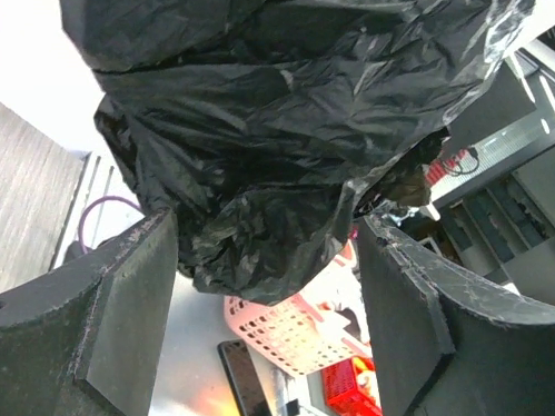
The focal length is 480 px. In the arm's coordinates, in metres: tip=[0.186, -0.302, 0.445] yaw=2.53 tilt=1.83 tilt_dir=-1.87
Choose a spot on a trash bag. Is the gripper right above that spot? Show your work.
Trash bag: at (291, 18)
Where the gripper would land: below the image
Offset right in the image ~ -0.041 m
Offset up in the image ~ -0.007 m (measured parallel to the ground, though from here the point appears above the landing spot)
Image right, in the arm's axes = (cos(yaw), sin(yaw)) = (cos(2.53), sin(2.53)) = (-0.819, 0.574)
Image up, in the arm's axes = (-sin(yaw), cos(yaw)) = (-0.574, -0.819)
Move = offset right * image right + offset up * image up = -0.041 * (-0.819, 0.574) + (-0.007) * (-0.574, -0.819) = (0.038, -0.018) m
Goal = tip + move = (0.186, -0.302) + (0.038, -0.018) = (0.224, -0.320) m
Length of the move = sqrt(0.038**2 + (-0.018)**2) = 0.042 m
Lined up (within 0.02 m)? 0.042 >= 0.02, so no
